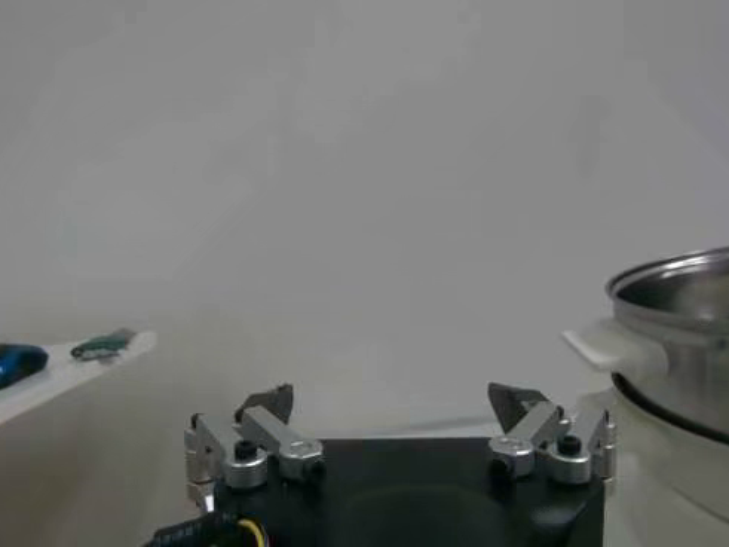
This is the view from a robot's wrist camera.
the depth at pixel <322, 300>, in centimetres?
67.3 cm.
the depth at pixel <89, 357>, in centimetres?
51.3 cm.
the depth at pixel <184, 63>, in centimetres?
63.7 cm.
